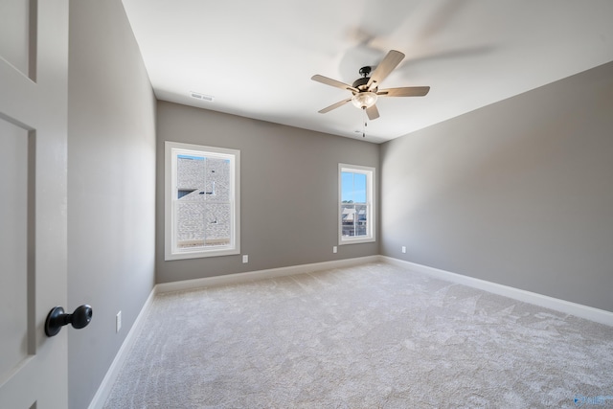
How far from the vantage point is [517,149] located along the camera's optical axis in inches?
120

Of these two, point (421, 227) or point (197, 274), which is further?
point (421, 227)

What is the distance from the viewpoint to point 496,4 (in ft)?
5.69

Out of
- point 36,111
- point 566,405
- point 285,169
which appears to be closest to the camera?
point 36,111

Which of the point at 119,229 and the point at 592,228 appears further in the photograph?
the point at 592,228

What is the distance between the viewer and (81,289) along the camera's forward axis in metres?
1.22

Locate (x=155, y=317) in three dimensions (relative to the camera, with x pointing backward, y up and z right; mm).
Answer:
(-2492, -1244, -1660)

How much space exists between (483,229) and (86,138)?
452 cm

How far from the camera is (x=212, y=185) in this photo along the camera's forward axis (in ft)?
12.0

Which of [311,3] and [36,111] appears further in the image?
[311,3]

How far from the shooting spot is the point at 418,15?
184 centimetres

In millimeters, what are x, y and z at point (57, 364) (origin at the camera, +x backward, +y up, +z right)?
(-615, -434, -675)

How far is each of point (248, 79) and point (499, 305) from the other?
4197mm

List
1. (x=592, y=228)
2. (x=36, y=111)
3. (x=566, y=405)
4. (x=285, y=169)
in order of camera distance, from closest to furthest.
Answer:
(x=36, y=111) < (x=566, y=405) < (x=592, y=228) < (x=285, y=169)

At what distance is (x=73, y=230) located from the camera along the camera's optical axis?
115cm

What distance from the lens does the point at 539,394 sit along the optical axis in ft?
4.99

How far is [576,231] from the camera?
2.59 m

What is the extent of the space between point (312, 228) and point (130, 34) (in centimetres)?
354

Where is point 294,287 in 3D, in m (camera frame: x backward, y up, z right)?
(-3.45, -1.27, -0.18)

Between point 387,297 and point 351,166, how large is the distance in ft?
9.06

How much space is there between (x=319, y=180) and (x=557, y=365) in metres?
3.66

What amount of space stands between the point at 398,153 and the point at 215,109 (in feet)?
11.9

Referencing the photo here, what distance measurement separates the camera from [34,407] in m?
0.52
